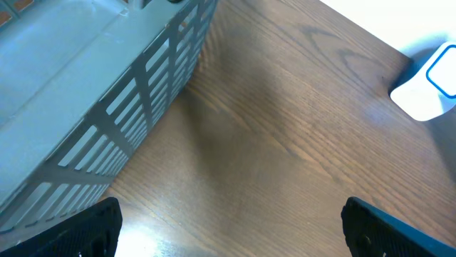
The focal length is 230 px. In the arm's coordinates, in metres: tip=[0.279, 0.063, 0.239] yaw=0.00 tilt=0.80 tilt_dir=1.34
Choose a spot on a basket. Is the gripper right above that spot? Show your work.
Basket: pixel (102, 68)
Spot straight below the gripper: (186, 206)
Gap right in the picture ≈ -0.062 m
Gap up in the picture ≈ 0.066 m
Picture right, in the arm's axes = (cos(yaw), sin(yaw)) = (cos(0.00), sin(0.00)) = (1.000, 0.000)
Picture up, in the arm's axes = (-sin(yaw), cos(yaw)) = (0.000, 1.000)
Move = gap right × picture right + gap up × picture up = -0.062 × (1.000, 0.000) + 0.066 × (0.000, 1.000) = (-0.062, 0.066) m
Goal = tip + move = (0.279, 0.063) + (-0.062, 0.066) = (0.217, 0.129) m
Length of the move = √((-0.062)² + 0.066²) = 0.091 m
Lined up (within 0.02 m)? 0.091 ≥ 0.02, so no
